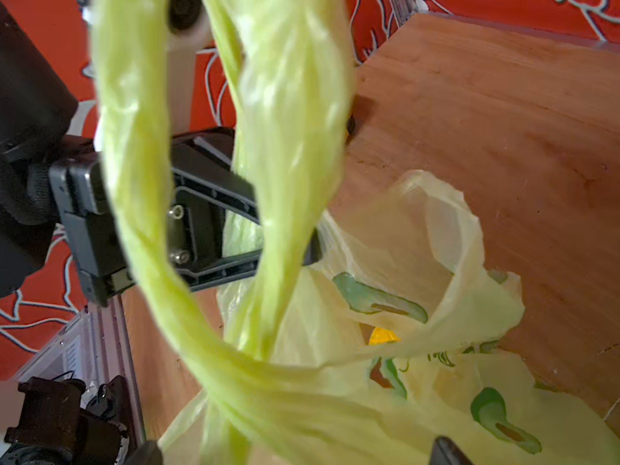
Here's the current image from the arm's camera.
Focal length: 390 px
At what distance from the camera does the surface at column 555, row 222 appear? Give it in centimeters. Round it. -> Around 38 cm
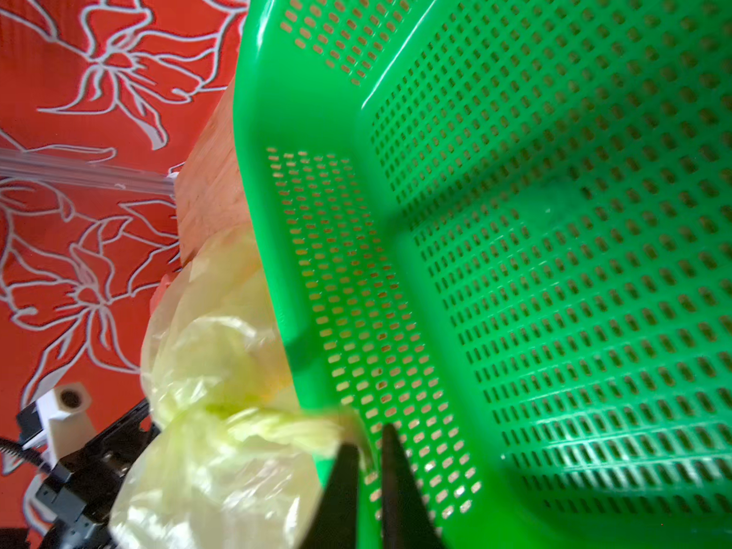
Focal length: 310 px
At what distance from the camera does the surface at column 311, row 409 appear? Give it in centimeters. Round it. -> Around 17 cm
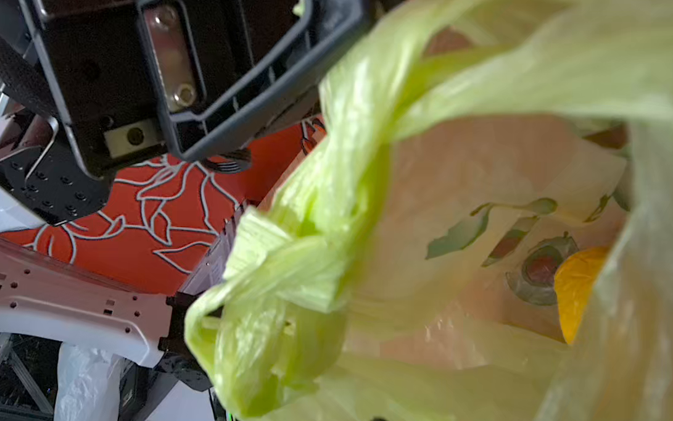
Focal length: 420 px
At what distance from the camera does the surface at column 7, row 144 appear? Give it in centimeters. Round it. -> Around 22 cm
